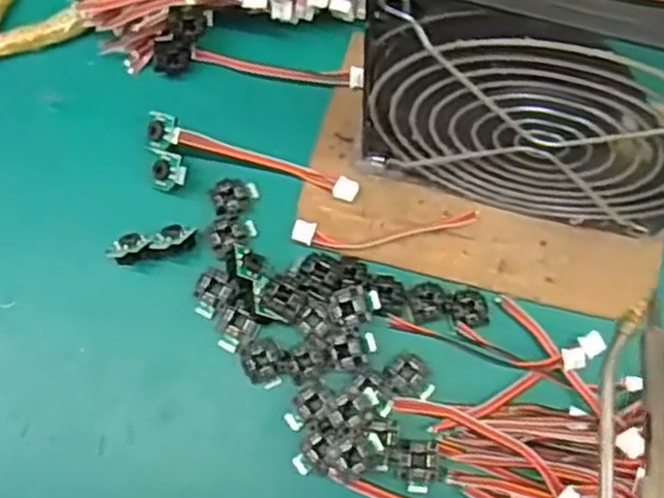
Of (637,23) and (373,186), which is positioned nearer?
(637,23)

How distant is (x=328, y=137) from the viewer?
300mm

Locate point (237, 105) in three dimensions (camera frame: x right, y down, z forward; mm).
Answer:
(-41, -63, 324)

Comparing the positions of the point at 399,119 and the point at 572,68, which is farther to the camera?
the point at 399,119

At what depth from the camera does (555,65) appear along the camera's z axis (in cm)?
19.3

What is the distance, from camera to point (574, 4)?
17.7 cm

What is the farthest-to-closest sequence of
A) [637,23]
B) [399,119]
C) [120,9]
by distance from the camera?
[120,9] → [399,119] → [637,23]

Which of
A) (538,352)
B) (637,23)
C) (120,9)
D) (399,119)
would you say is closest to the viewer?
(637,23)

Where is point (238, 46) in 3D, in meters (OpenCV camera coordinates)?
(-0.040, -0.087, 0.313)

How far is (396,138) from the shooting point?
0.254 metres

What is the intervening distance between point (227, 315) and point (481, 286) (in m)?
0.098

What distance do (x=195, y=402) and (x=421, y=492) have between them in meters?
0.089

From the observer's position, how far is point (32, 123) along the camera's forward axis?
31.3cm

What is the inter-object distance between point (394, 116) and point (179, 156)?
9.4cm

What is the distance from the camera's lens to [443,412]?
259 mm

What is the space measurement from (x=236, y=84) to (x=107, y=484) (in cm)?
17.0

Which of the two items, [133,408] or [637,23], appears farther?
[133,408]

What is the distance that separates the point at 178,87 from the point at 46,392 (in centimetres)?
13.3

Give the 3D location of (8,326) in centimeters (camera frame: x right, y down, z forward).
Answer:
(-12.3, 3.0, 28.8)

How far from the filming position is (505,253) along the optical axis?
0.282m

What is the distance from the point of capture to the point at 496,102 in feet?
0.703

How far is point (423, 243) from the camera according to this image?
284 millimetres

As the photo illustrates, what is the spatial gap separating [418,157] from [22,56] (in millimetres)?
174
